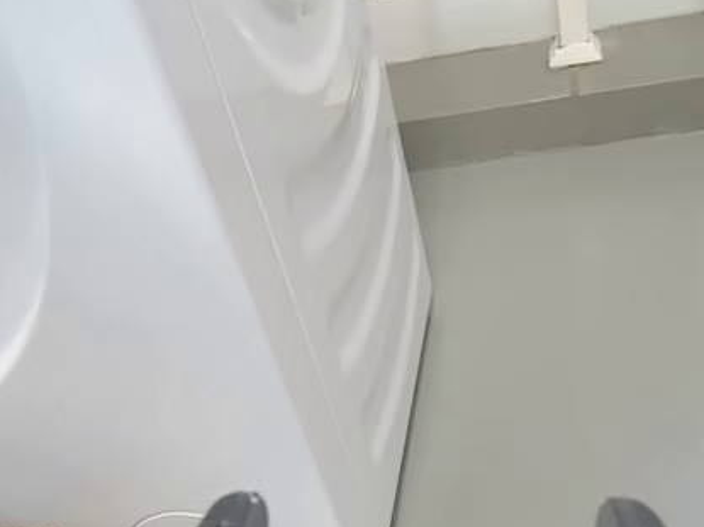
Operator: Where along the depth axis is pixel (531, 90), counting from the camera in centimeters? Roughly is fine.
Robot: 109
Operator: Tell me the distance from the viewpoint to pixel (201, 241). (Unit: centimeters) Roughly is fine.
Robot: 41
Operator: How distant is pixel (204, 471) from pixel (201, 241) in centimeters? Roughly is fine.
Robot: 16
Operator: Range to pixel (257, 156) in centimeters? Roughly is fine.
Robot: 45
Operator: What's the depth of pixel (36, 492) in this frame in centimeters? Roughly is fine.
Robot: 53
